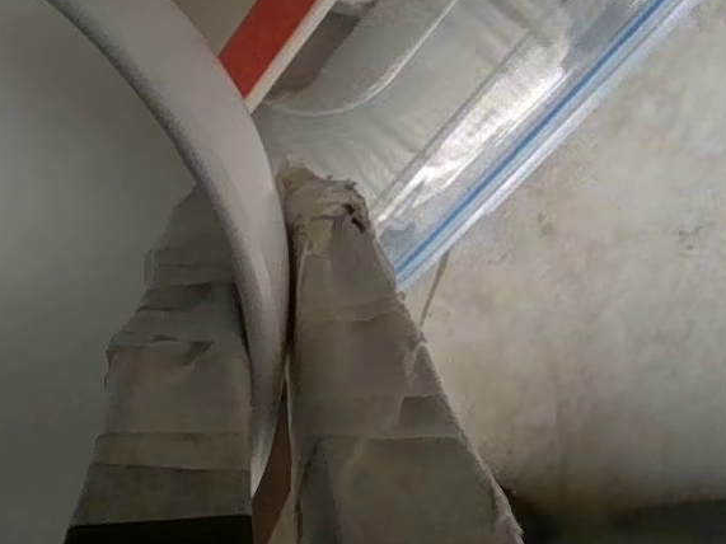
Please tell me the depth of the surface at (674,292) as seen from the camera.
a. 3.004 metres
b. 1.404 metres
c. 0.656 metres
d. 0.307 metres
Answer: c
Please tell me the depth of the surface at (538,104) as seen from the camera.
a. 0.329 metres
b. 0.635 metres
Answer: a
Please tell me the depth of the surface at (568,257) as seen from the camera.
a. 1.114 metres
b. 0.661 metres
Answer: b
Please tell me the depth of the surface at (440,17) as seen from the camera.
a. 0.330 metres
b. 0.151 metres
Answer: a
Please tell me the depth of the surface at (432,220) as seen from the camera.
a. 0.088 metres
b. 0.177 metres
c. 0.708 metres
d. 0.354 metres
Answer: d
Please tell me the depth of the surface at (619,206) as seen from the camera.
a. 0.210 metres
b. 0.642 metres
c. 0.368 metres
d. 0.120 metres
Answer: b
